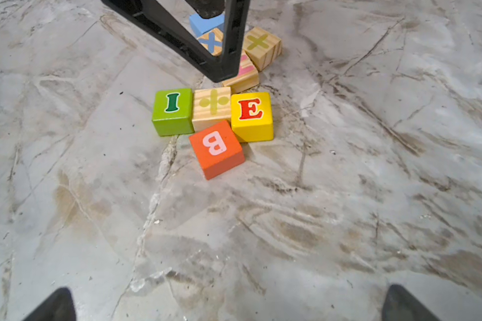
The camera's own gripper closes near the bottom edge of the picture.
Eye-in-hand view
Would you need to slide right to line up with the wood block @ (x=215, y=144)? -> No.
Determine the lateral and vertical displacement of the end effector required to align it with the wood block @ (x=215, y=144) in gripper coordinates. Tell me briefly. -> The gripper should go 1.2 centimeters left and 3.1 centimeters down.
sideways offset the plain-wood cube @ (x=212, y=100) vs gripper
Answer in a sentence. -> To be in line with the plain-wood cube @ (x=212, y=100), the fingertips should slide 1.5 centimeters left.
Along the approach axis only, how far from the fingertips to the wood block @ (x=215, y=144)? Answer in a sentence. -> Depth-wise, along the approach, the wood block @ (x=215, y=144) lies in front of the fingers by 13.3 centimeters.
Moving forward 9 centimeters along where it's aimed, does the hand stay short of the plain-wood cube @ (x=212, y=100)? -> Yes.
